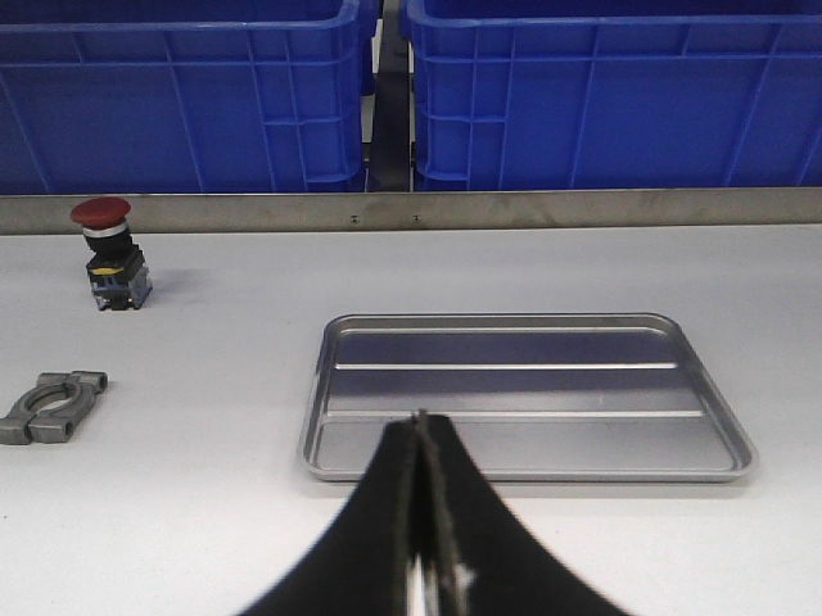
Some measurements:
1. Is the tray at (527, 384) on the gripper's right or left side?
right
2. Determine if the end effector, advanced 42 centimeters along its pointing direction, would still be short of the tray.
nope
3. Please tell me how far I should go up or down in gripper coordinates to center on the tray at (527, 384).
down by 11.2 centimeters
